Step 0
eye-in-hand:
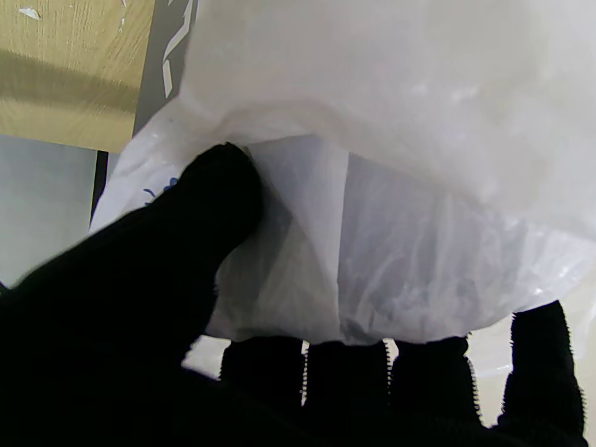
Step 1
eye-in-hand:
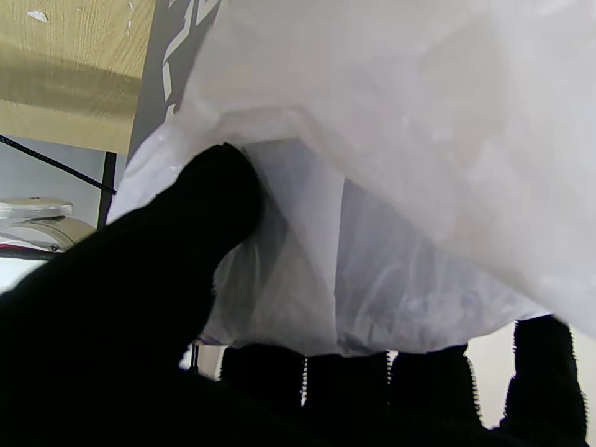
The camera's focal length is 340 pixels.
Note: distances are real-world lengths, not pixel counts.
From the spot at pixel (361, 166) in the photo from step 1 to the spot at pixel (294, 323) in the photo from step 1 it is forty-seven millimetres.
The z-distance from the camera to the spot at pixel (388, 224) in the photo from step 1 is ninety-one millimetres.
